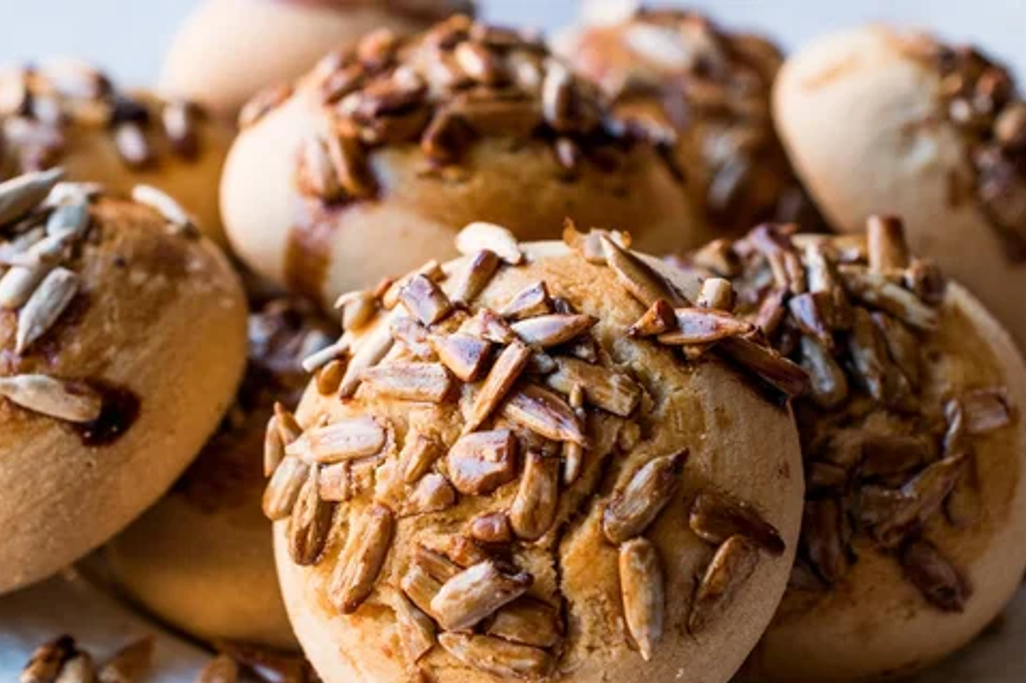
Q: Camera distance of the bread roll at (536, 508)?
A: 218 millimeters
Q: Is it the case that the sunflower seed at (643, 594) is closer to the camera than the point at (341, 223)? (Y/N)
A: Y
Q: The point at (480, 108) is how far from the camera?
A: 275 millimeters
Q: How far back from the lens is the point at (375, 510)?
A: 226 millimeters
Q: What's the camera's distance to the point at (896, 619)?
A: 244 millimeters
